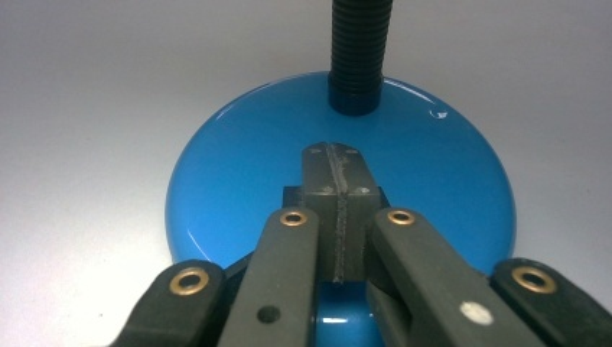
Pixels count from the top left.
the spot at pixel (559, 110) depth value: 0.180 meters
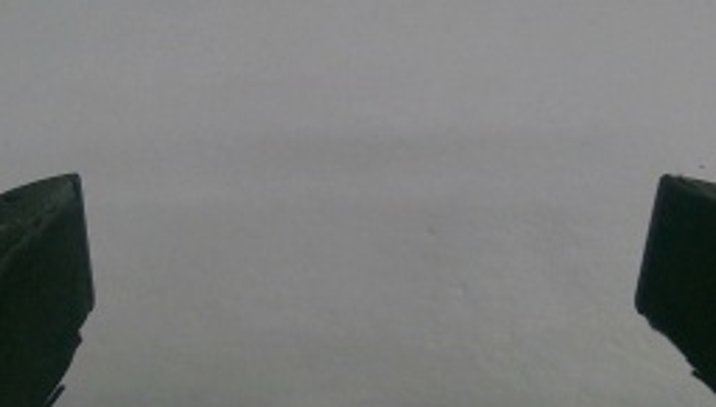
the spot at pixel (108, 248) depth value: 0.142 meters
